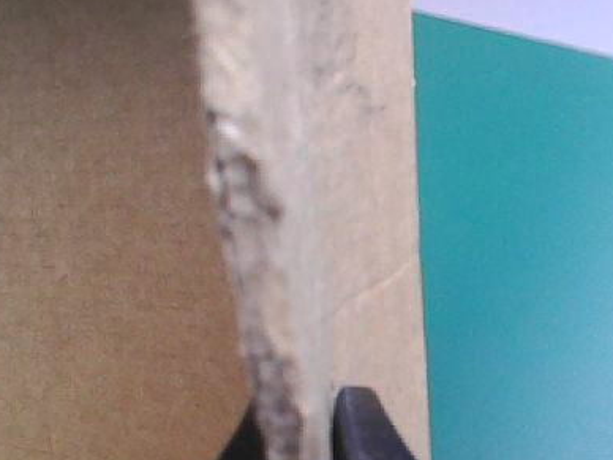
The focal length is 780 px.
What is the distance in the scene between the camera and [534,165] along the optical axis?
1.961 feet

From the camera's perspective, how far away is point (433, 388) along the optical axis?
51.2 cm

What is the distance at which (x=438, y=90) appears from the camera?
673mm

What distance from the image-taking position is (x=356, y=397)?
0.370 feet

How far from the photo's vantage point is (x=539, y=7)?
1.791 metres

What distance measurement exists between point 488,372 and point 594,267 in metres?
0.105

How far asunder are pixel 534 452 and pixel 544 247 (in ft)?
0.493

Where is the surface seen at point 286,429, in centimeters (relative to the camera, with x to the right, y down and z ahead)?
(-0.3, 2.5, 9.9)

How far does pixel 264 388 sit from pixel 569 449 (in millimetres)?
415

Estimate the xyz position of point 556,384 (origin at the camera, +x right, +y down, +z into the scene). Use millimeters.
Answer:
(157, 97, 492)

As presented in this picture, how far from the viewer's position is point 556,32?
1729mm

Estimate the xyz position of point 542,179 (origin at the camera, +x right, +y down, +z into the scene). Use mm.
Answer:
(177, -38, 588)

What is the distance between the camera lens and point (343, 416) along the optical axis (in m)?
0.106

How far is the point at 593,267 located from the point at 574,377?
8.3cm

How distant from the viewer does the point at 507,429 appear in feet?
1.585

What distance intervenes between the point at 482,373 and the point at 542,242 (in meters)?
0.110

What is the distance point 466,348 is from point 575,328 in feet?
0.233

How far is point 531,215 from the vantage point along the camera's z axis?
571 millimetres
